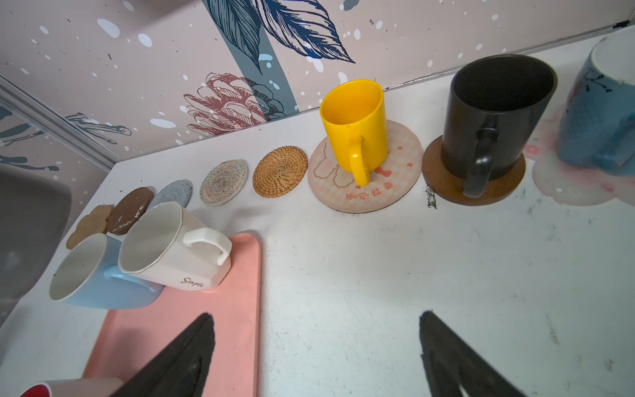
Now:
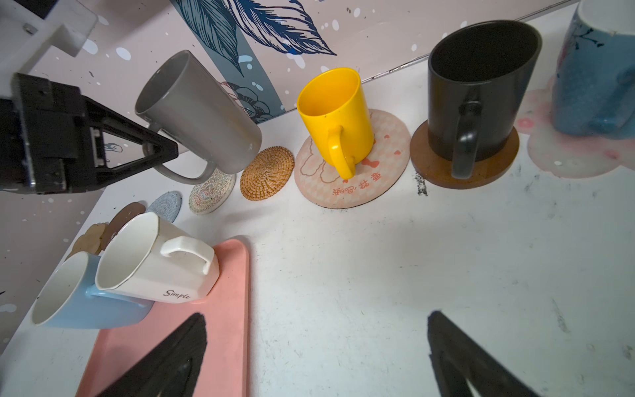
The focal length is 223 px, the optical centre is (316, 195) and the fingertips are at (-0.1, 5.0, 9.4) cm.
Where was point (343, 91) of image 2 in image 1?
[367, 104]
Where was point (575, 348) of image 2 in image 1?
[564, 358]
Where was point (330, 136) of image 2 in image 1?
[351, 145]
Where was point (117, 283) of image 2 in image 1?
[142, 268]
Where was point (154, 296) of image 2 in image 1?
[171, 282]
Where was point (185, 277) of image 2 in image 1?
[202, 266]
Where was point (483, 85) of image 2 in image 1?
[500, 115]
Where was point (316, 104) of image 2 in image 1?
[338, 112]
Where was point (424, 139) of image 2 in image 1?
[437, 154]
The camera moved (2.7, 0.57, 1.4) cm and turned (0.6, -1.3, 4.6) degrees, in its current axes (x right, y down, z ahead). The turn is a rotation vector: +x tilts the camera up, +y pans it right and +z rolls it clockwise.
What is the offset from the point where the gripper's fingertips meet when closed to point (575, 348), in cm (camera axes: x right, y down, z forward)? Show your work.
Same point in image 1: (564, 358)
Lens distortion: small, but non-square pixels can throw off triangulation
Estimated depth ≈ 15.9 cm
Right of the camera ≈ 18.6 cm
Down from the camera ≈ 10.3 cm
From the fingertips = (right, down, depth) − fingertips = (18.6, 10.3, 15.9) − (-0.1, 5.0, 9.4) = (18.7, 5.3, 6.5) cm
Would closing now pinch that exact spot? no
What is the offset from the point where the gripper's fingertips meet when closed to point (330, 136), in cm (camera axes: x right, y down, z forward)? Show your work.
Same point in image 1: (351, 145)
Lens distortion: small
Corrected for the turn = (351, 145) rotated by (-0.6, 1.3, -4.6) degrees = (352, 144)
Parallax in x = 352 − 330 = 22 px
Pixels from centre = 352 − 316 = 36 px
Depth = (focal length × move right − pixels from centre × move ahead) / parallax = (223 × 2.7 − 36 × 1.4) / 22 = (602.1 − 50.4) / 22 = 551.7 / 22 = 25.1 cm
Right of the camera ≈ 1.5 cm
Down from the camera ≈ -6.1 cm
From the fingertips = (right, down, depth) − fingertips = (1.5, -6.1, 25.1) − (-0.1, 5.0, 9.4) = (1.6, -11.1, 15.7) cm
Would closing now pinch that exact spot? no
